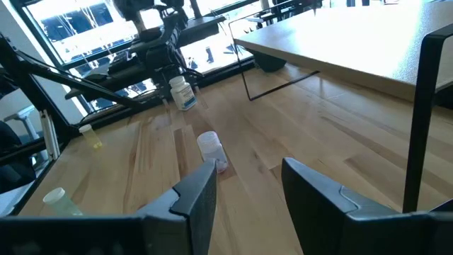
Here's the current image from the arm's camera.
Seen from the wrist camera, the white cap at (54, 195) sits off the gripper axis vertically, at 15.3 centimeters down.
Along where the gripper points, the separation between its tips and the white cap at (54, 195) is 17.7 centimeters.
To line the gripper up with the white cap at (54, 195), it needs to move 26.8 centimeters to the left.
